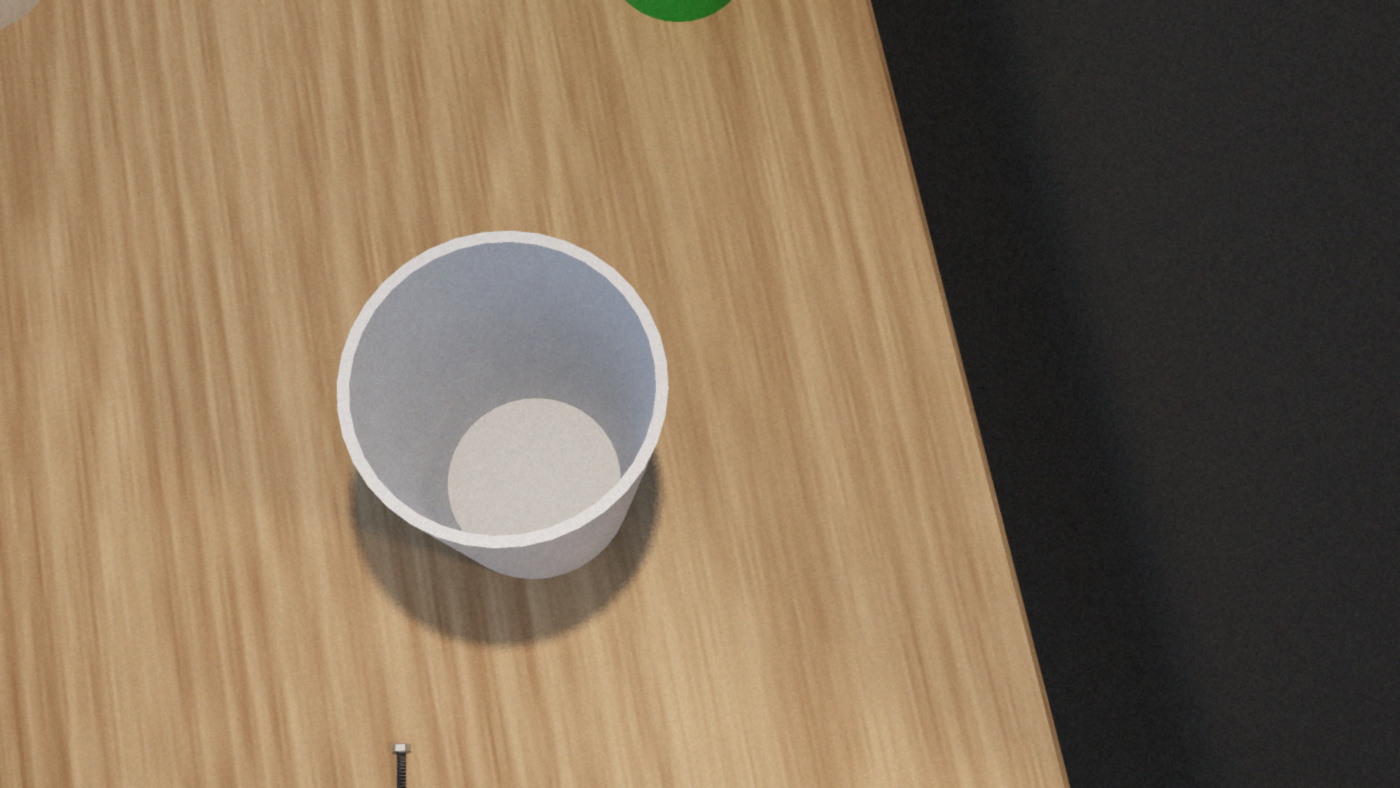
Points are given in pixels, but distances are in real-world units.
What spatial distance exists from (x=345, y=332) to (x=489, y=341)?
0.071 meters

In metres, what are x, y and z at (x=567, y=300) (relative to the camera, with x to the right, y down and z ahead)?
(-0.035, -0.025, 0.504)

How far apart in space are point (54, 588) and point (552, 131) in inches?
8.08

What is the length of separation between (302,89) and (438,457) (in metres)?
0.137

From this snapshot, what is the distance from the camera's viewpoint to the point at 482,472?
1.852ft

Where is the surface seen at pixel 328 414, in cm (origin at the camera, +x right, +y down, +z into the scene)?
(-11.3, 0.6, 57.4)

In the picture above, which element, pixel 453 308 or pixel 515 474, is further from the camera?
pixel 515 474

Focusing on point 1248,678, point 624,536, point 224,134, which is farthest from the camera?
point 224,134

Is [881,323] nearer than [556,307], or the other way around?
[556,307]

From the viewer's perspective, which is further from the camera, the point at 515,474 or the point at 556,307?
the point at 515,474

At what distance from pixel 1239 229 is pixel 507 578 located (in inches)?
9.35

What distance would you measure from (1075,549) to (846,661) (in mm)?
133

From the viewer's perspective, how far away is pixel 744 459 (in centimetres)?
57.0

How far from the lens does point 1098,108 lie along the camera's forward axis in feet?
1.733

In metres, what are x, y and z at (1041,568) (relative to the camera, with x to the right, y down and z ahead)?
(0.128, 0.065, 0.709)

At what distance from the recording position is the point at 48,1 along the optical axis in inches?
24.13

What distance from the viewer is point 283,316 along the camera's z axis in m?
0.583

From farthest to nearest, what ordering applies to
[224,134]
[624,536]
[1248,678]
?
[224,134], [624,536], [1248,678]

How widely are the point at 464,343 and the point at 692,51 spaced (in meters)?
0.142

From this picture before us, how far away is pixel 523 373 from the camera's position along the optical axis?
1.818ft

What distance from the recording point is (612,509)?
47.3 cm

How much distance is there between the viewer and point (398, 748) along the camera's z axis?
1.774 ft

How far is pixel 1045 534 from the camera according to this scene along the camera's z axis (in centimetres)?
69.2
